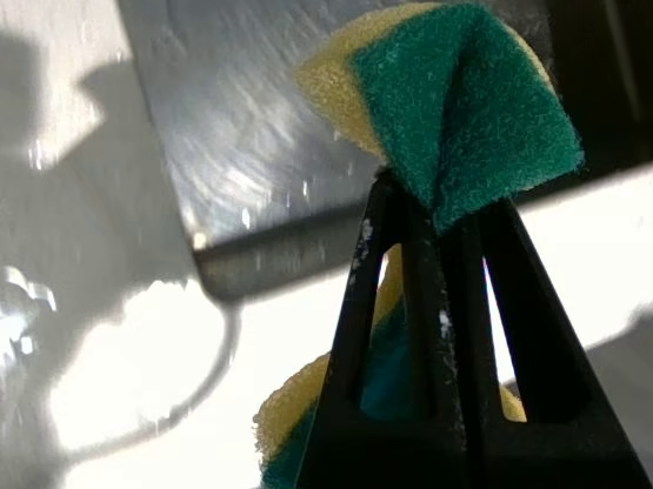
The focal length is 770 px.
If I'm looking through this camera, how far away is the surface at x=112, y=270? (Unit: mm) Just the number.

395

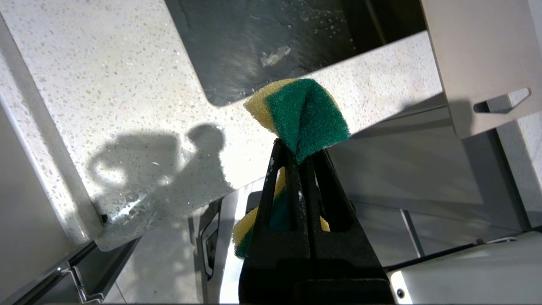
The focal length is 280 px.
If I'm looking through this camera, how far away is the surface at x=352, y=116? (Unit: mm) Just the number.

378

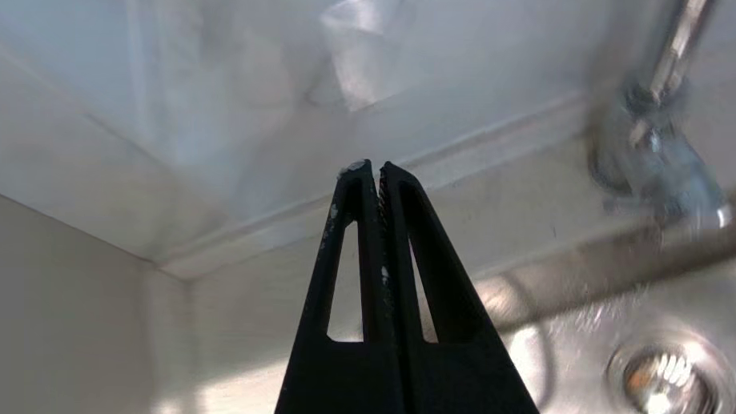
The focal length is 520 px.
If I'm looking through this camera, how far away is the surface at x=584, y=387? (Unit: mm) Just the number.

579

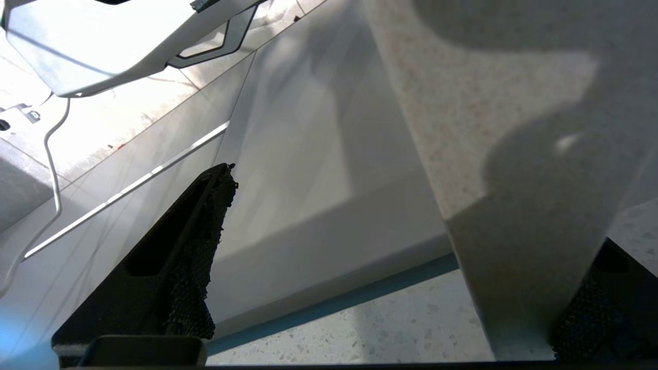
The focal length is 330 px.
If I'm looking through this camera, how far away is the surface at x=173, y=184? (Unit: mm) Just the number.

457

